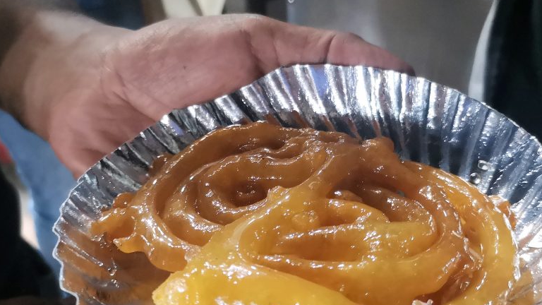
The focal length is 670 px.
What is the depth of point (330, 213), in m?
0.20
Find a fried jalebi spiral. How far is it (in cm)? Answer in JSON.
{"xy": [317, 247], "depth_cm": 18.5}
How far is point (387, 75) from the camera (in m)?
0.26
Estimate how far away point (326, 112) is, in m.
0.27
